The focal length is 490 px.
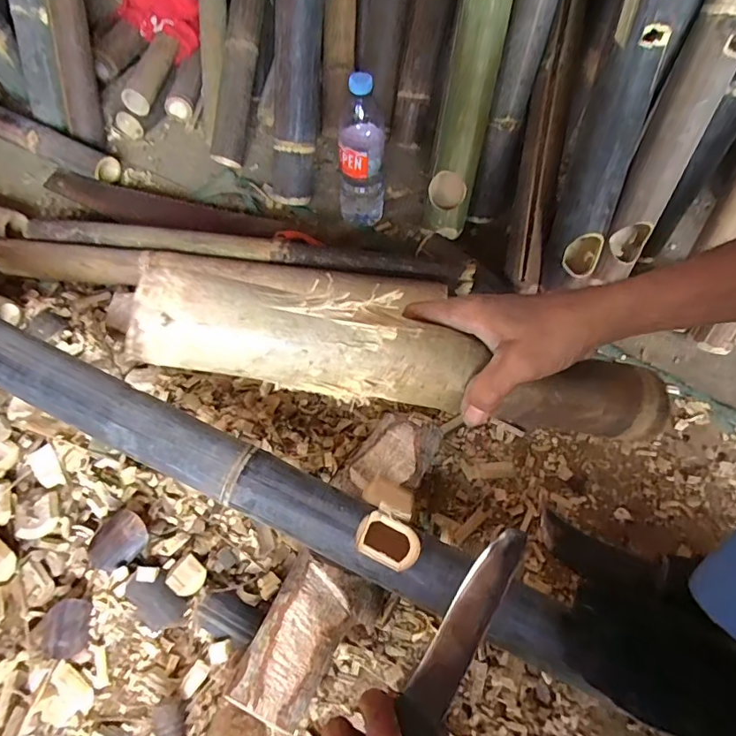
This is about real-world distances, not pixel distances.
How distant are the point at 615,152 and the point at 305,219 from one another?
1.516ft

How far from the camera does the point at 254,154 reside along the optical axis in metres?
0.920

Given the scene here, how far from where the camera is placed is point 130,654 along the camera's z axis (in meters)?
0.476

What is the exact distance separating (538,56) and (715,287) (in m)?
0.514

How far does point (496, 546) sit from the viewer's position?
1.358ft

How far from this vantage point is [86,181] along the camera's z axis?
81.6 centimetres

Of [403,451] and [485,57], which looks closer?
[403,451]

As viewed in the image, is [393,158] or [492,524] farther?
[393,158]

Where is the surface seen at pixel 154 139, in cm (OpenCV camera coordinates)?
(-40.7, -43.5, 93.8)

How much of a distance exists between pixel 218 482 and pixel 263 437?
0.452ft

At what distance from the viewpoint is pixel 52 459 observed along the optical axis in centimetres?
57.0

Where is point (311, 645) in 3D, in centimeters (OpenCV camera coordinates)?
(-5.0, 24.7, 44.0)

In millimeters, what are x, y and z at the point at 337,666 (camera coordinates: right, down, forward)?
(-30, 292, 483)

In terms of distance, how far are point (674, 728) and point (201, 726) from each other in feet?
1.294

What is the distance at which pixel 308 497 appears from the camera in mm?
462

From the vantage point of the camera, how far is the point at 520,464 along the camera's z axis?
60.8 centimetres

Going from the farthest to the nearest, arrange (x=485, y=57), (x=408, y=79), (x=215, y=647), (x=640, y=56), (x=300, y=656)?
(x=408, y=79)
(x=485, y=57)
(x=640, y=56)
(x=215, y=647)
(x=300, y=656)

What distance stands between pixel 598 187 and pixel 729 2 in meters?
0.218

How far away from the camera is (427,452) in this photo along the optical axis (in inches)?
21.85

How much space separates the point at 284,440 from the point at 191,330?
0.318m

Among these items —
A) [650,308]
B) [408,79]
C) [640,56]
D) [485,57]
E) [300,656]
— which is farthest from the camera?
[408,79]

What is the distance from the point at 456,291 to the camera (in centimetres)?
67.1

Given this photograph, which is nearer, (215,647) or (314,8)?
(215,647)
